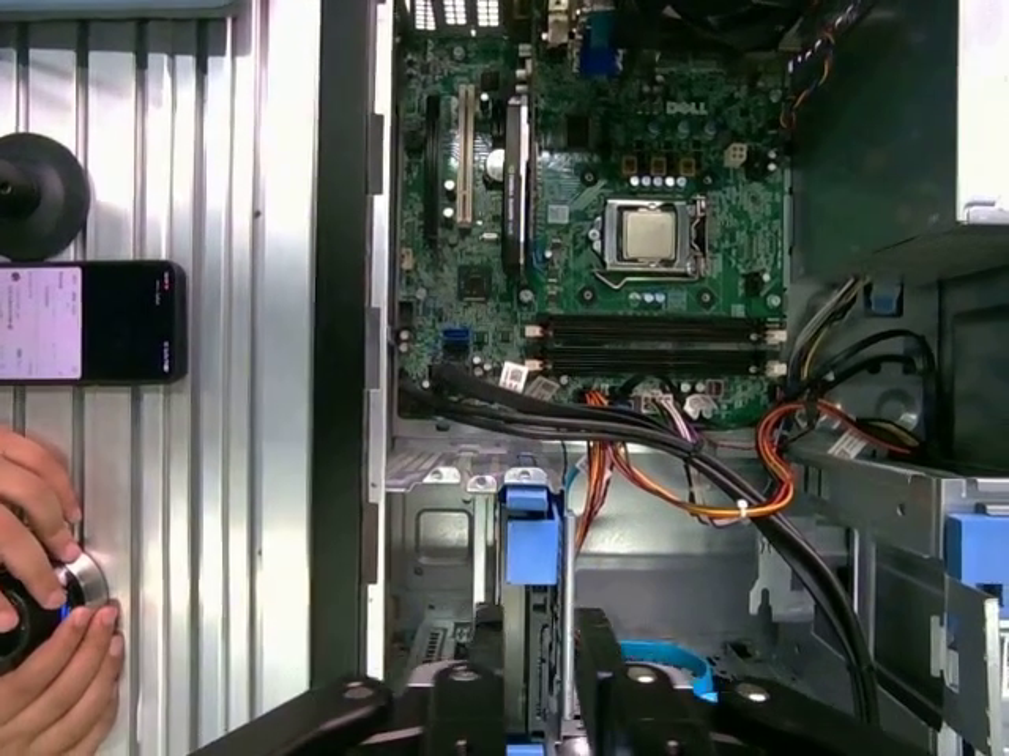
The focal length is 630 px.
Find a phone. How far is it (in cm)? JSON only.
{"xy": [92, 323], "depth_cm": 39.5}
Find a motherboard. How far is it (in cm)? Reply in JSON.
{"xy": [593, 189], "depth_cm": 39.3}
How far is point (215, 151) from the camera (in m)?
0.411
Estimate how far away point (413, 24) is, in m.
0.379
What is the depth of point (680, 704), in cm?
10.0
